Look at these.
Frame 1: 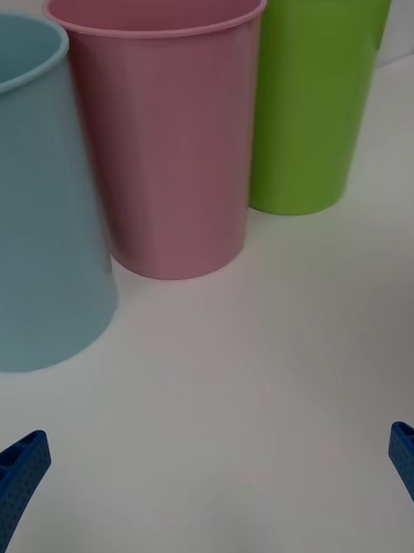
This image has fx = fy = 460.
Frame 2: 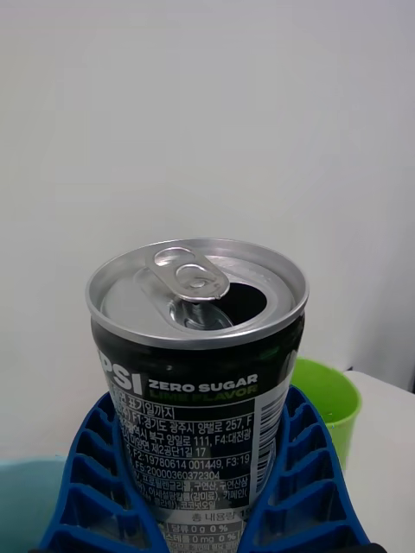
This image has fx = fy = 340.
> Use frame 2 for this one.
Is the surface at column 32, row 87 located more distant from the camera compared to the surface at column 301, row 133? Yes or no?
No.
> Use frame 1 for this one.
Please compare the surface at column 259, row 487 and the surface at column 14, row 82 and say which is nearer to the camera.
The surface at column 14, row 82.
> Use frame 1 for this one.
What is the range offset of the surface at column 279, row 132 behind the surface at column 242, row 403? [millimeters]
109 mm.
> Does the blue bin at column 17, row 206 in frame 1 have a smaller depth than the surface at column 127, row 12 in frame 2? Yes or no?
Yes.
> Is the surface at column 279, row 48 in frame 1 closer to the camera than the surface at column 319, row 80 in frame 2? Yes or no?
Yes.
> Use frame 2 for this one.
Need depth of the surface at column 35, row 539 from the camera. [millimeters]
305 mm.
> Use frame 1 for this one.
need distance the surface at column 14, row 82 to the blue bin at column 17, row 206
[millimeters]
72 mm.
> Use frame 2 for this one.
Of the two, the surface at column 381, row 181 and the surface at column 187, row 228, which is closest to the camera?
The surface at column 187, row 228.
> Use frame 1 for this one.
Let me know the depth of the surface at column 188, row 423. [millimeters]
342 mm.
